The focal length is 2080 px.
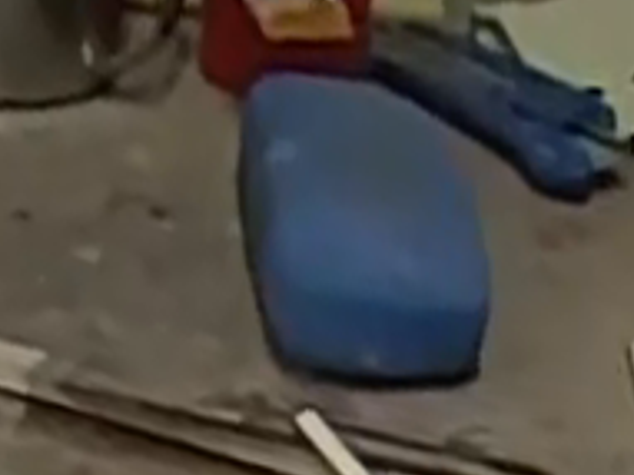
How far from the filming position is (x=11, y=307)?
627 millimetres

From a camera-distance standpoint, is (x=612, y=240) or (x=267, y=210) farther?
(x=612, y=240)

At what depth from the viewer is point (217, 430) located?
551 mm

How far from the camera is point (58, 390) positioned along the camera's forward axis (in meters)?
0.565

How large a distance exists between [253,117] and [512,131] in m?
0.103

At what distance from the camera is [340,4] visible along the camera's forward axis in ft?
2.506

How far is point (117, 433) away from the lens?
1.825 feet

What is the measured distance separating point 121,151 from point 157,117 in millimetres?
31

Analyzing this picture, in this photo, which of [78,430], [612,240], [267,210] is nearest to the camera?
[78,430]

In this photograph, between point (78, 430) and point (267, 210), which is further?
point (267, 210)

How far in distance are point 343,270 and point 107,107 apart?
0.695 ft

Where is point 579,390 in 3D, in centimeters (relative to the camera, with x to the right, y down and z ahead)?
(7.6, 4.5, 62.3)

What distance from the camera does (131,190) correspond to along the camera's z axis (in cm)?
70.6

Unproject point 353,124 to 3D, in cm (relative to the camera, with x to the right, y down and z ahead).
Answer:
(1.2, -3.8, 71.7)

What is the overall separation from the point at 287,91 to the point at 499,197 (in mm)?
83

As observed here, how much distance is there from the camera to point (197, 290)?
657 mm

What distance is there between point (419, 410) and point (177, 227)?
5.16 inches

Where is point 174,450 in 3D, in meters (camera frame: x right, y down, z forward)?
(-0.038, 0.057, 0.553)

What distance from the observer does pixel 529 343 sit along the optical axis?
63.5 cm

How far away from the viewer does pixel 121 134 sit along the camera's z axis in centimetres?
75.3

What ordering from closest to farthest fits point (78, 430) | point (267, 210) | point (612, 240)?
1. point (78, 430)
2. point (267, 210)
3. point (612, 240)

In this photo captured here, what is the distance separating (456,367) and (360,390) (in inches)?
1.44
